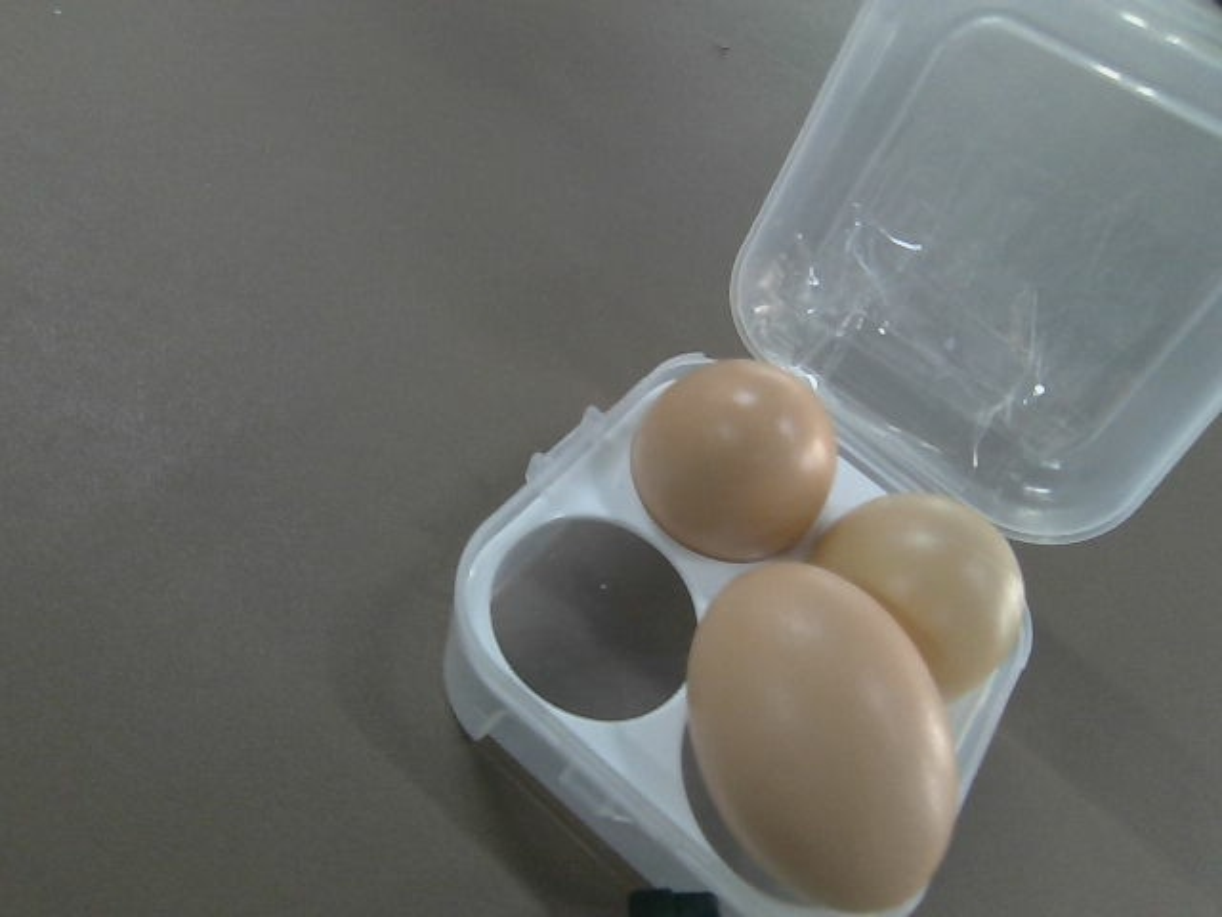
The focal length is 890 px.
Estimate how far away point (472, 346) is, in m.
0.245
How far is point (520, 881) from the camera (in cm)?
17.2
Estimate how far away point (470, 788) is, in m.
0.179
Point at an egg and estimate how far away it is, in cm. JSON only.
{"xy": [816, 711], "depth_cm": 13.8}
